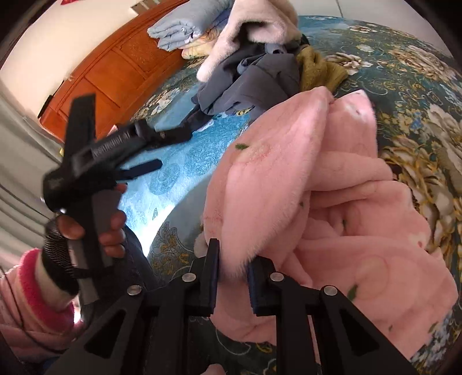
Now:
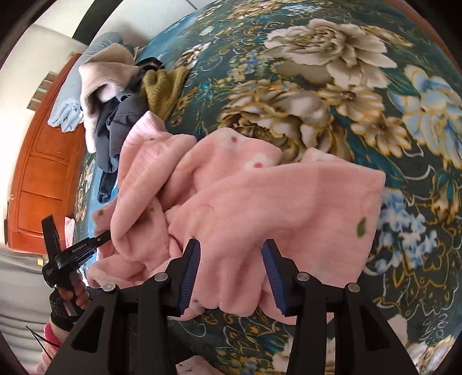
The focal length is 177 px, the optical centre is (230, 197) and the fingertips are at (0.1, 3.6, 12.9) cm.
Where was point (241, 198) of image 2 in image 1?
[412, 273]
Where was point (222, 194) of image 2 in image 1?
[401, 259]
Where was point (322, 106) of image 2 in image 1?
[452, 214]
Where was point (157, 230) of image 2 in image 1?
[295, 232]
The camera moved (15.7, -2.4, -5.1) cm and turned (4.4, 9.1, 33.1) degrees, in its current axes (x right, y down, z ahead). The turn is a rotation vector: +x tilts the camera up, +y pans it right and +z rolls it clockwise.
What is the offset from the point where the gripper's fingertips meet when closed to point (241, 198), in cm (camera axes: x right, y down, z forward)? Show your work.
Match in image 1: (412, 273)
Lens distortion: too large to triangulate
Depth by eye ≈ 16.0 cm
Right of the camera = (x − centre x) × depth / focal length = (241 − 230) × 16.0 / 177 = 1.0 cm
Down from the camera = (y − centre y) × depth / focal length = (198 − 197) × 16.0 / 177 = 0.1 cm
From the fingertips = (right, down, depth) − fingertips = (1.0, 0.1, 16.0) − (0.1, 3.6, 12.9) = (0.9, -3.5, 3.1) cm
Would closing now pinch that exact spot? no
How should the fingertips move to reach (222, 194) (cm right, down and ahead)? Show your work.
Match in image 1: (401, 259)
Lens distortion: too large to triangulate
Depth by eye ≈ 17.0 cm
Right of the camera = (x − centre x) × depth / focal length = (222 − 230) × 17.0 / 177 = -0.8 cm
Down from the camera = (y − centre y) × depth / focal length = (194 − 197) × 17.0 / 177 = -0.3 cm
From the fingertips = (right, down, depth) − fingertips = (-0.8, -0.3, 17.0) − (0.1, 3.6, 12.9) = (-0.9, -3.9, 4.1) cm
Would closing now pinch that exact spot? no
